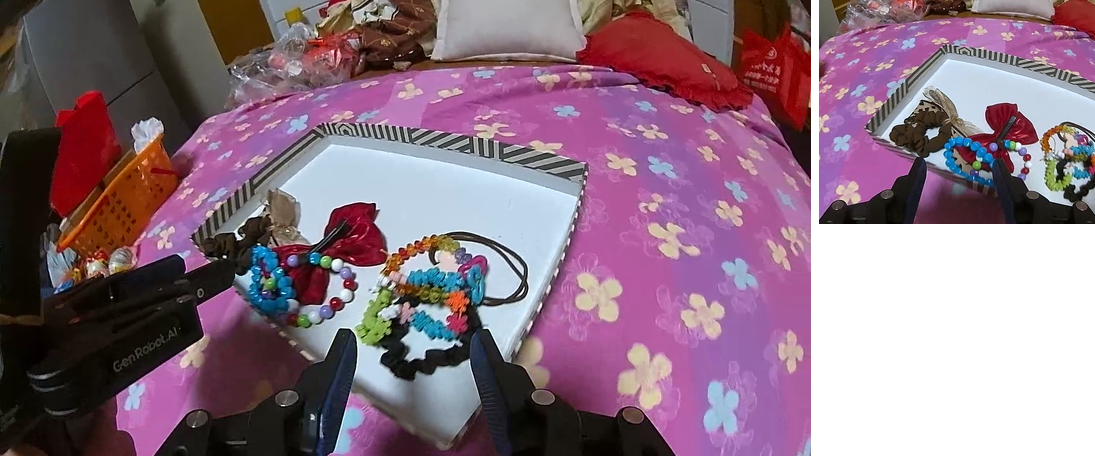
Operator: I want to know how far the striped tray seen at (x=1030, y=63) is from pixel (x=878, y=92). [meters] A rough figure will do.
Robot: 0.28
Operator: I want to know how far pixel (x=1056, y=36) is from pixel (x=852, y=220). [meters] A rough figure will do.
Robot: 0.54
Operator: I want to know how far pixel (x=1025, y=209) is from pixel (x=846, y=118). [meters] A rough figure will do.
Robot: 0.30
Operator: I want to know how far pixel (x=988, y=141) is from pixel (x=1047, y=186). [meters] A rough figure will do.
Robot: 0.09
Operator: How far does the camera sit from the striped tray seen at (x=1030, y=63), in meters? A rough figure will do.
Robot: 0.27
